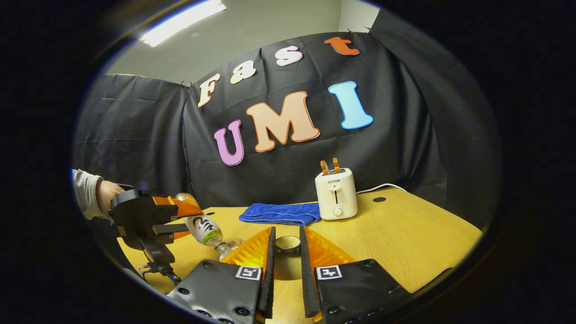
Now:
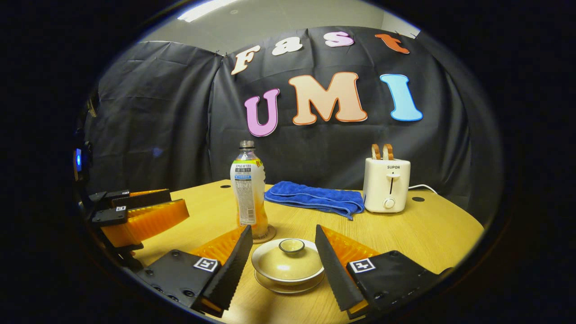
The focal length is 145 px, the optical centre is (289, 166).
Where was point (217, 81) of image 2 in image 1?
[186, 115]
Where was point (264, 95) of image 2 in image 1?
[229, 127]
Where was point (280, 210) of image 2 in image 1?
[252, 228]
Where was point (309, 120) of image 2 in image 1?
[269, 146]
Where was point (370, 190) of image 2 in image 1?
[320, 202]
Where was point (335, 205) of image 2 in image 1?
[293, 219]
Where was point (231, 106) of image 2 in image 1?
[203, 139]
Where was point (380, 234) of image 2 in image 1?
[328, 239]
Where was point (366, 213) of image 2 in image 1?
[322, 221]
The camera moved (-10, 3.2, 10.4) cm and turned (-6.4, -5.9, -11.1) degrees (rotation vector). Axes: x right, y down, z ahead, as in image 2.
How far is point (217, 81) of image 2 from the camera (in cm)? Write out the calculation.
Match in image 1: (186, 115)
Lens distortion: too large to triangulate
Depth by eye ≈ 112.0 cm
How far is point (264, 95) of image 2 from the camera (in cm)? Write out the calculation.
Match in image 1: (229, 127)
Lens distortion: too large to triangulate
Depth by eye ≈ 86.4 cm
